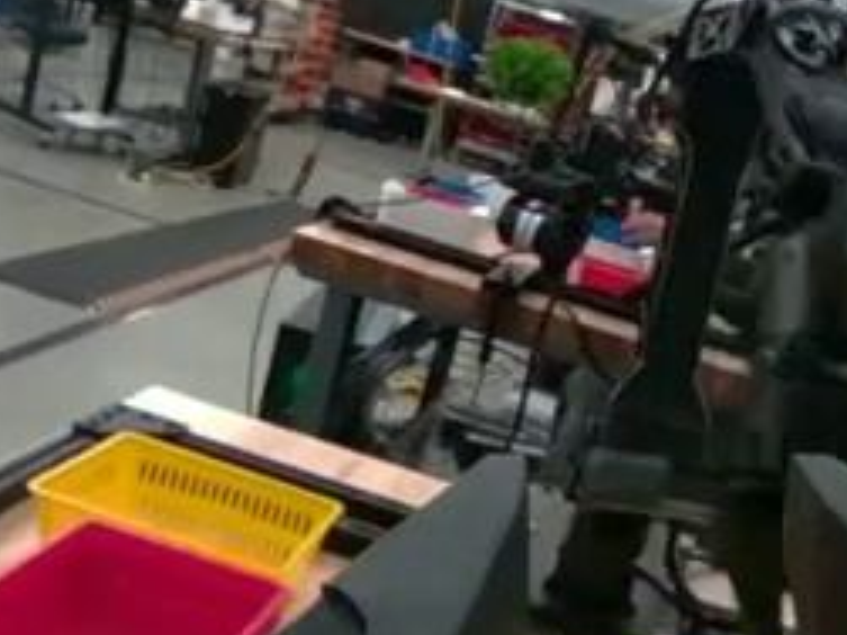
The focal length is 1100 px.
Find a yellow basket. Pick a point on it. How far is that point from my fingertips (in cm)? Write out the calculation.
Where the fingertips would meet: pixel (675, 511), depth ≈ 11.0 cm
Yellow basket: pixel (173, 494), depth ≈ 69.7 cm
Ahead = object depth − fingertip depth = 69.7 − 11.0 = 58.7 cm
Right of the fingertips ≈ -26.5 cm
Down from the fingertips ≈ 9.3 cm
Straight-line distance = √(ahead² + right² + down²) = √(58.7² + (-26.5)² + 9.3²) = 65.1 cm
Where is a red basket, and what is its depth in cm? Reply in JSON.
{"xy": [119, 616], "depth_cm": 56.5}
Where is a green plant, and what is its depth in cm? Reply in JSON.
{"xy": [524, 62], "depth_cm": 292.7}
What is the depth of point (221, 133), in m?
5.56
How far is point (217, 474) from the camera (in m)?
0.71
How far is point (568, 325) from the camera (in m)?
1.81
